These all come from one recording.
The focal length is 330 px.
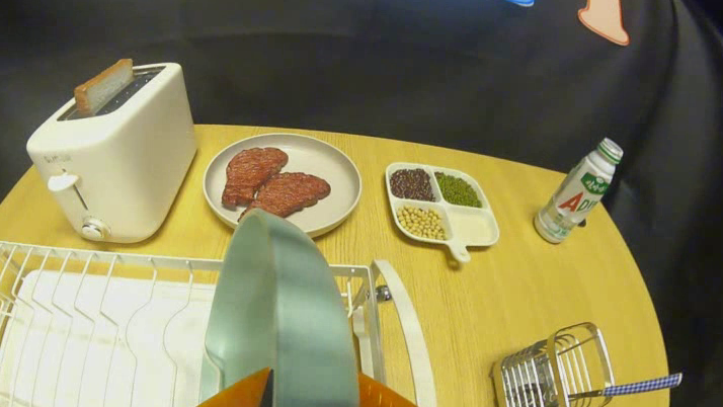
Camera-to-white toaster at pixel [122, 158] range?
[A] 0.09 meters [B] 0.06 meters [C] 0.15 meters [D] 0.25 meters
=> D
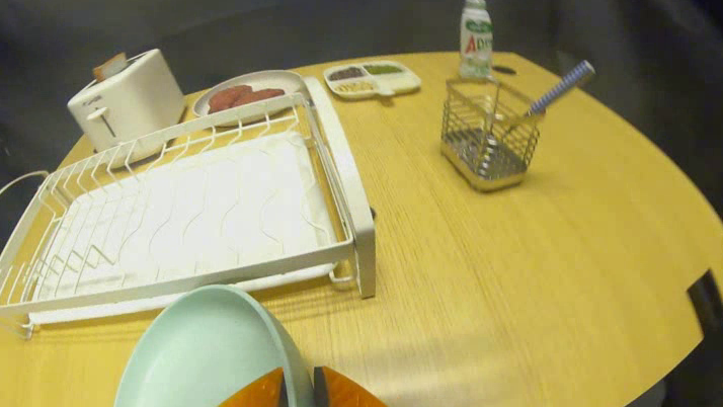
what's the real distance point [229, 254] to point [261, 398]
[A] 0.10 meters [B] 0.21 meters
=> B
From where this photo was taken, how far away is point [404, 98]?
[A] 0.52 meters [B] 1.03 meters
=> A
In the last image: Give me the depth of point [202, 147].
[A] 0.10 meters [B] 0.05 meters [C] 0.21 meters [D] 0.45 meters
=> D
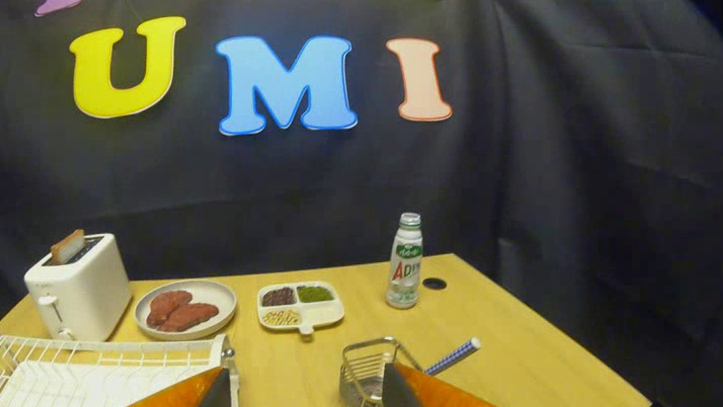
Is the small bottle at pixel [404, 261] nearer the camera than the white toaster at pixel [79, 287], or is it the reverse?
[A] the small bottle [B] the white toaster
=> B
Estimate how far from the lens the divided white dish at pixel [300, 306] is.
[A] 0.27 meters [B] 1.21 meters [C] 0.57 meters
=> C
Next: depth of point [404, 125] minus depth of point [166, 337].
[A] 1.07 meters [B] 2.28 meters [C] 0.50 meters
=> C
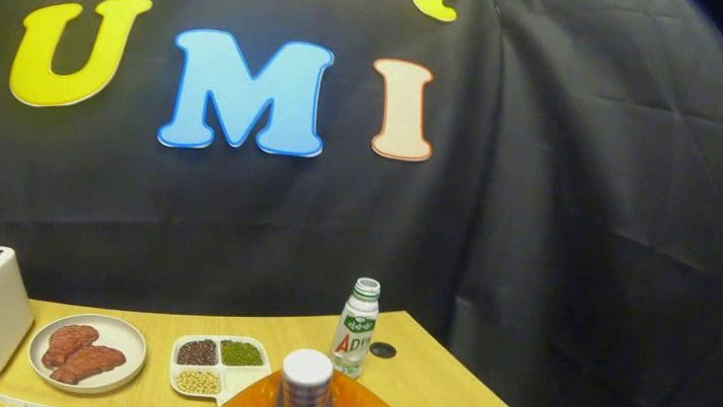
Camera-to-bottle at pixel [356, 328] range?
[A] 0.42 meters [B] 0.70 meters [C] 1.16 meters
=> A
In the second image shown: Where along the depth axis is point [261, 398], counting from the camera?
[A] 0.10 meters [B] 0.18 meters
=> A
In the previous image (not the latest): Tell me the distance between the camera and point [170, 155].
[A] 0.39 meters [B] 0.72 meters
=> B
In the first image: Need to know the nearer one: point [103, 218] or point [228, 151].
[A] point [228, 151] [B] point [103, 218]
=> B
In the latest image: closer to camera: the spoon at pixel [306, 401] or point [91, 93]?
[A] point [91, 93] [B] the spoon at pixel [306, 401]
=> B
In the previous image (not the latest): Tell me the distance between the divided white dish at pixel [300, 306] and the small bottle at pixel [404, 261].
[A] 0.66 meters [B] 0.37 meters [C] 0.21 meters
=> C
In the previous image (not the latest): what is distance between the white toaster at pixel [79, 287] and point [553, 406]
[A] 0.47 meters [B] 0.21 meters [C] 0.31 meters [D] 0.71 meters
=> D
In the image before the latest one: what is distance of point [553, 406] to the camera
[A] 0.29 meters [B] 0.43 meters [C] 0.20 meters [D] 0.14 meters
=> A
